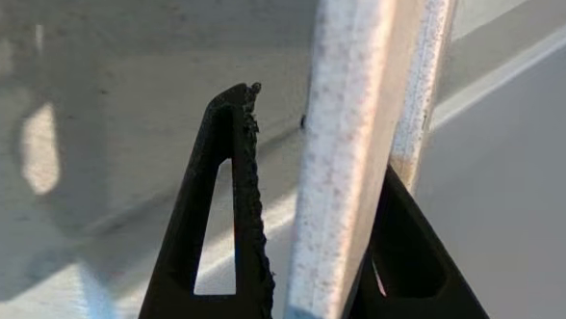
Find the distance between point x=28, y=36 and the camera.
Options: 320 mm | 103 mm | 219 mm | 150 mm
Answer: 219 mm
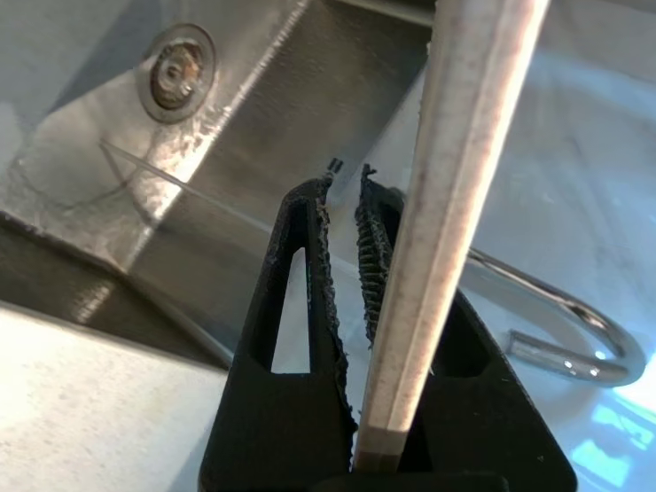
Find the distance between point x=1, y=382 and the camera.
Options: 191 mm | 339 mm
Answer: 339 mm
